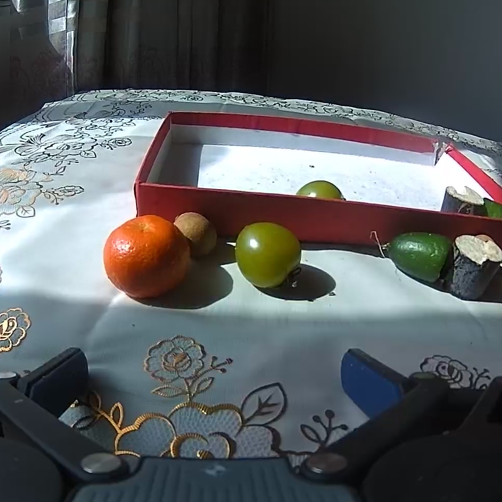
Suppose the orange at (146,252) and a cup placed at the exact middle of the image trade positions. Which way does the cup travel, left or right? Left.
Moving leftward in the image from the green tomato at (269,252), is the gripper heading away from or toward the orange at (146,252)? Toward.
